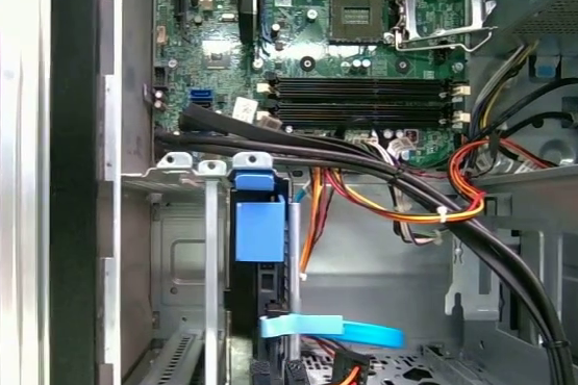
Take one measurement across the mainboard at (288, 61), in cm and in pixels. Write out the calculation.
Physical size ≈ 24.1 cm
Edges: (156, 59), (465, 64)
Size in the image = √((465 − 156)² + (64 − 59)²) = 309 px
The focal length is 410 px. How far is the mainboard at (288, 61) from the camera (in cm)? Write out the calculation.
Distance = focal length × physical size ÷ size in the image = 410 × 24.1 ÷ 309 = 32.0 cm
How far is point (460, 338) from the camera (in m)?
0.334
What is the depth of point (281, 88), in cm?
31.5
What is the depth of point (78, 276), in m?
0.164
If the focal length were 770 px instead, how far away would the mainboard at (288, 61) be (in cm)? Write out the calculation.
Distance = focal length × physical size ÷ size in the image = 770 × 24.1 ÷ 309 = 60.1 cm
